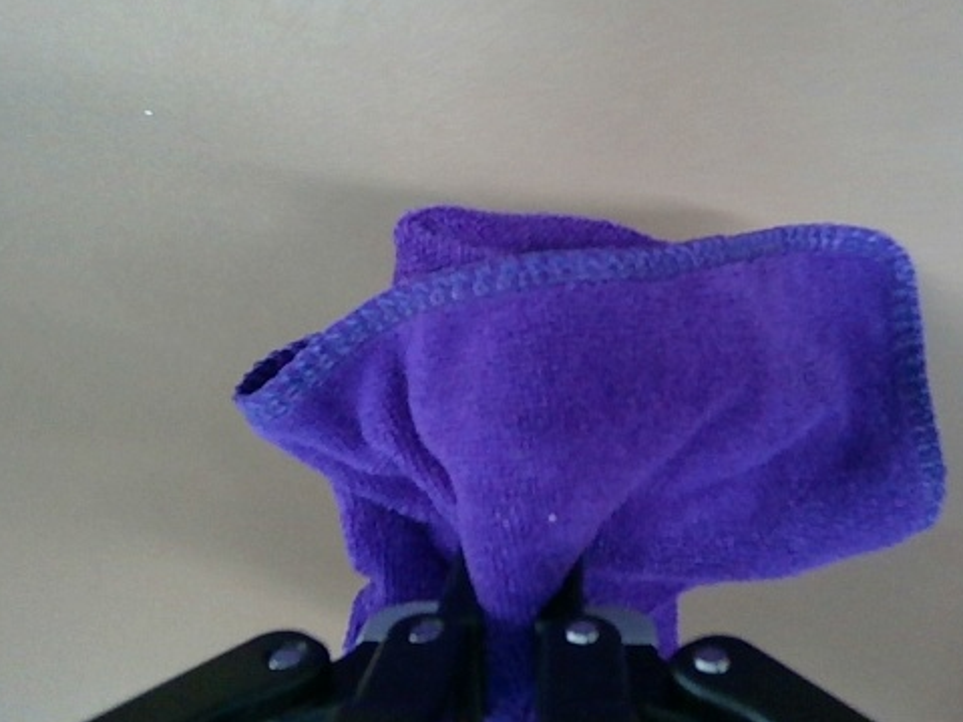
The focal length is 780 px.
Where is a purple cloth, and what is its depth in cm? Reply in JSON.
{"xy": [700, 411], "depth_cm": 13.6}
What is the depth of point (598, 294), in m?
0.136
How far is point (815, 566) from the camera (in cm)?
15.7
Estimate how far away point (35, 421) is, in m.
0.237
